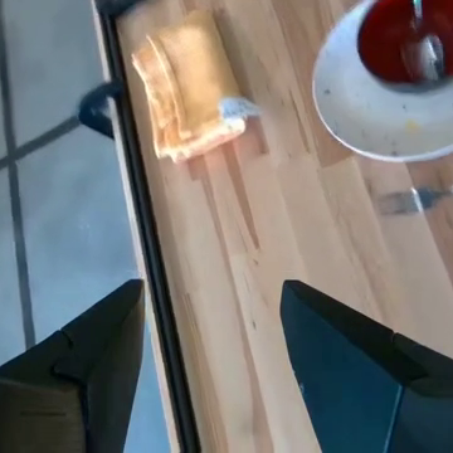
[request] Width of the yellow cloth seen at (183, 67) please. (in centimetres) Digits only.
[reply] 12.8
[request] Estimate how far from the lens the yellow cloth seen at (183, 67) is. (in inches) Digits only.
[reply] 22.1
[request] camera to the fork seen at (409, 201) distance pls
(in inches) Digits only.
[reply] 16.7
